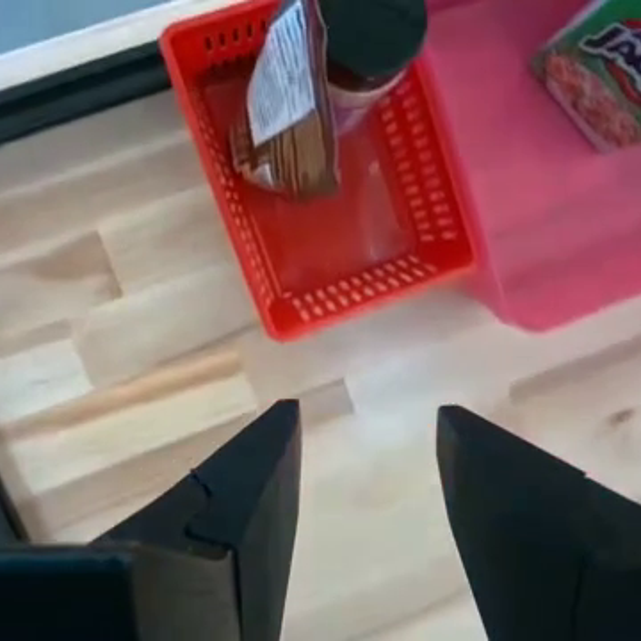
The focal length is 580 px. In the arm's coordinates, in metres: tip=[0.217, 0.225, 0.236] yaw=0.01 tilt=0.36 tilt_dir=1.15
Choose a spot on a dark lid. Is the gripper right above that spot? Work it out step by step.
Dark lid: at (374, 27)
Where the gripper would land: (277, 348)
Error right in the picture ≈ 0.026 m
Error up in the picture ≈ 0.127 m
Picture right, in the arm's axes = (cos(yaw), sin(yaw)) = (cos(0.01), sin(0.01)) = (1.000, 0.010)
Picture up, in the arm's axes = (-sin(yaw), cos(yaw)) = (-0.010, 1.000)
Move = error right · picture right + error up · picture up = 0.026 · (1.000, 0.010) + 0.127 · (-0.010, 1.000) = (0.025, 0.127) m
Target = tip + move = (0.217, 0.225) + (0.025, 0.127) = (0.242, 0.352) m
Length of the move = √(0.025² + 0.127²) = 0.129 m
Lined up (within 0.02 m)? 0.129 ≥ 0.02, so no
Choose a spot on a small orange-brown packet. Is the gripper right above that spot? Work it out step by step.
Small orange-brown packet: at (283, 139)
Where the gripper would land: (277, 348)
Error right in the picture ≈ -0.004 m
Error up in the picture ≈ 0.095 m
Picture right, in the arm's axes = (cos(yaw), sin(yaw)) = (cos(0.01), sin(0.01)) = (1.000, 0.010)
Picture up, in the arm's axes = (-sin(yaw), cos(yaw)) = (-0.010, 1.000)
Move = error right · picture right + error up · picture up = -0.004 · (1.000, 0.010) + 0.095 · (-0.010, 1.000) = (-0.005, 0.095) m
Target = tip + move = (0.217, 0.225) + (-0.005, 0.095) = (0.212, 0.320) m
Length of the move = √((-0.005)² + 0.095²) = 0.095 m
Lined up (within 0.02 m)? 0.095 ≥ 0.02, so no
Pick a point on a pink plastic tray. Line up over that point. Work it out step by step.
Pink plastic tray: at (600, 223)
Where the gripper would land: (277, 348)
Error right in the picture ≈ 0.200 m
Error up in the picture ≈ 0.075 m
Picture right, in the arm's axes = (cos(yaw), sin(yaw)) = (cos(0.01), sin(0.01)) = (1.000, 0.010)
Picture up, in the arm's axes = (-sin(yaw), cos(yaw)) = (-0.010, 1.000)
Move = error right · picture right + error up · picture up = 0.200 · (1.000, 0.010) + 0.075 · (-0.010, 1.000) = (0.199, 0.077) m
Target = tip + move = (0.217, 0.225) + (0.199, 0.077) = (0.416, 0.302) m
Length of the move = √(0.199² + 0.077²) = 0.213 m
Lined up before moving (within 0.02 m)? 0.213 ≥ 0.02, so no
